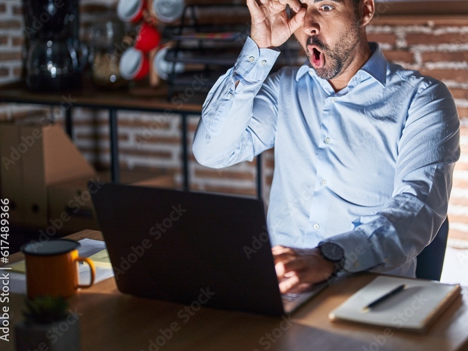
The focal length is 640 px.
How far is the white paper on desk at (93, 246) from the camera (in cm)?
141.4
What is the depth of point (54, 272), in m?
1.09
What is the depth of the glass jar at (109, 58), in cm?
296.7
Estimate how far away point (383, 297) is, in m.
1.07
